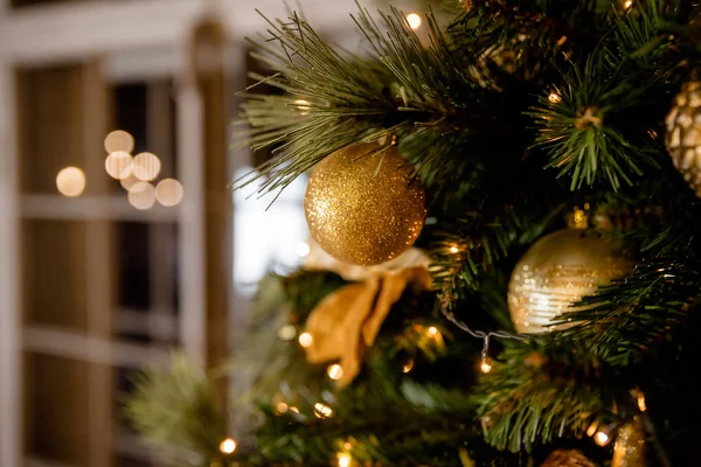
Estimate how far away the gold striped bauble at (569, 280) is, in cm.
36.7
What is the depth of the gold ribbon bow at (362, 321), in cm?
48.2
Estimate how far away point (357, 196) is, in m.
0.370
